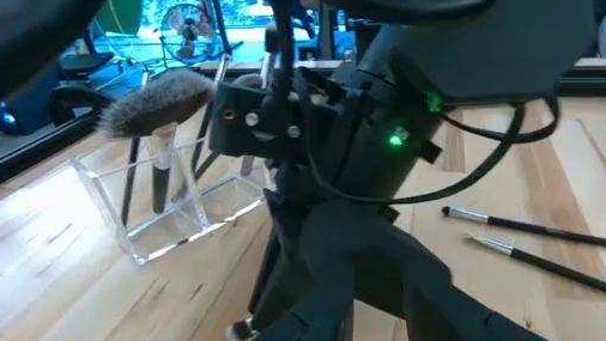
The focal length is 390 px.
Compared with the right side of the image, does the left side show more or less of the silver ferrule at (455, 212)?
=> less
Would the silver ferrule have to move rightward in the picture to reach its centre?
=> no
